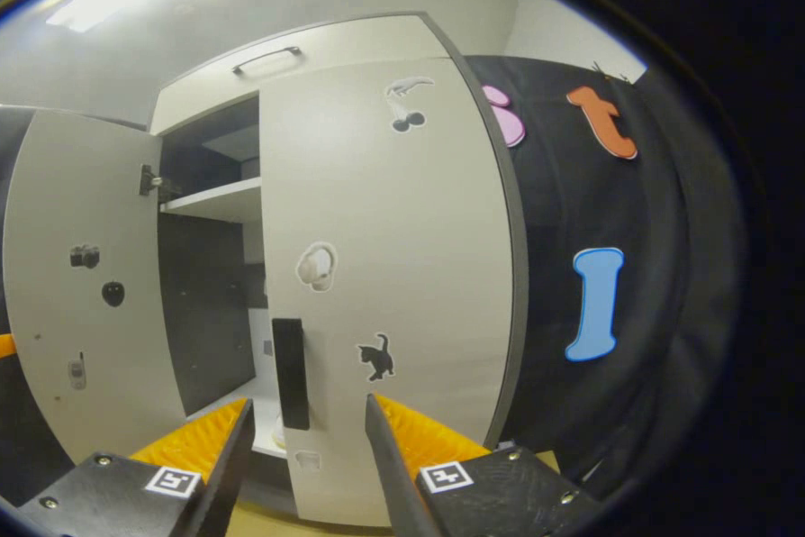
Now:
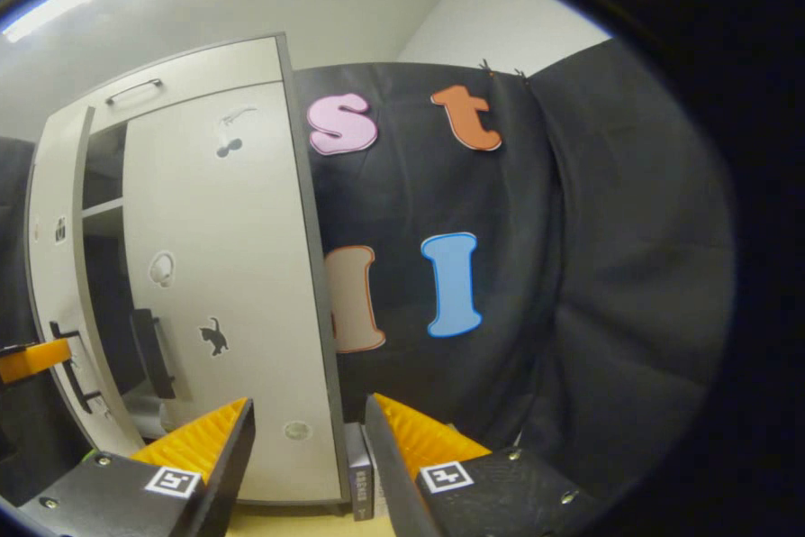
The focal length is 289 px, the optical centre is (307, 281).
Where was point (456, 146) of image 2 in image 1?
[601, 151]
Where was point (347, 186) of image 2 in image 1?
hidden
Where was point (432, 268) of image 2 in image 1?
[581, 285]
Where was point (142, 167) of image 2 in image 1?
[290, 140]
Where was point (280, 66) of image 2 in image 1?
[441, 43]
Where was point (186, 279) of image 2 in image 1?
[350, 281]
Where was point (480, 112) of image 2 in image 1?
[612, 116]
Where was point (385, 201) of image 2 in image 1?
[538, 205]
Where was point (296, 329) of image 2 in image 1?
[480, 354]
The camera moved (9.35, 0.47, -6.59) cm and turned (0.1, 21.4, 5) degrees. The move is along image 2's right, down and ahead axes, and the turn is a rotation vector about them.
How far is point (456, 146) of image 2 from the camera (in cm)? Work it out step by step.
Same point in image 1: (601, 151)
Lens distortion: too large to triangulate
Depth by eye ≈ 64.9 cm
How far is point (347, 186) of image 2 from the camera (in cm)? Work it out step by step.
Same point in image 1: hidden, so can't triangulate
Depth by eye ≈ 73.6 cm
